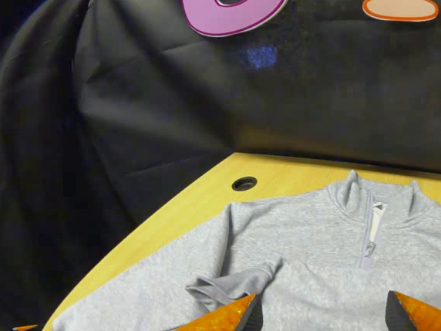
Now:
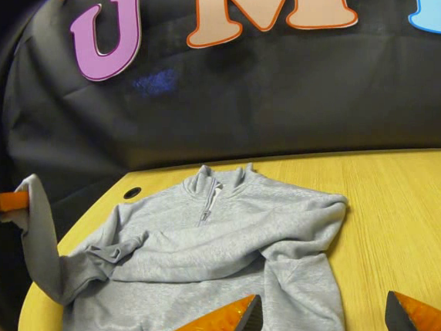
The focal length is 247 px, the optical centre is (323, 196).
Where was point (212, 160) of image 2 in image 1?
[354, 162]
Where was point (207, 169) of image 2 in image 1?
[356, 176]
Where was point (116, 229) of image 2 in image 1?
[227, 240]
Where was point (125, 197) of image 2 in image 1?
[234, 187]
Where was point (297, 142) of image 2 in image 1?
out of view
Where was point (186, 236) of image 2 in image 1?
[348, 280]
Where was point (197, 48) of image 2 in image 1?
[374, 19]
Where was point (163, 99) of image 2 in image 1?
[311, 74]
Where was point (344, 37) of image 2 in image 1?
out of view
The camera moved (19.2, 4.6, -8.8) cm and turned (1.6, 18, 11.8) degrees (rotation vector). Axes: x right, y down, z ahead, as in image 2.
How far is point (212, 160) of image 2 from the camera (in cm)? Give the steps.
Match in image 1: (354, 162)
Lens distortion: too large to triangulate
Depth ~ 61.4 cm
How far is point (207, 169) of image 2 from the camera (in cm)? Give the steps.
Match in image 1: (356, 176)
Lens distortion: too large to triangulate
Depth ~ 56.1 cm
